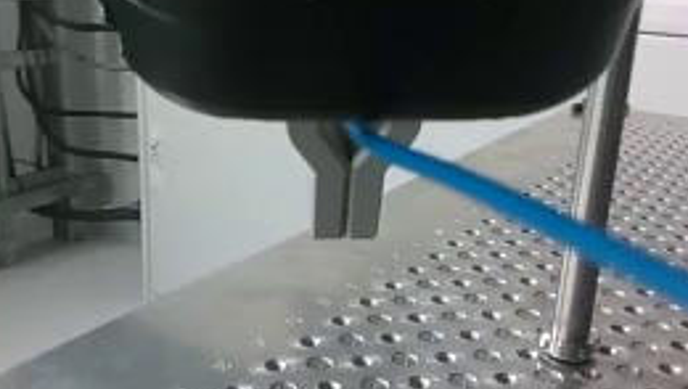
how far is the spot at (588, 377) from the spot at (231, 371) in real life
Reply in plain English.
I'd say 115 mm.
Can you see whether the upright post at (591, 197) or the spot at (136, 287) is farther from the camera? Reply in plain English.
The spot at (136, 287) is the more distant one.
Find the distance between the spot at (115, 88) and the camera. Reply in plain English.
Maybe 1958 mm.
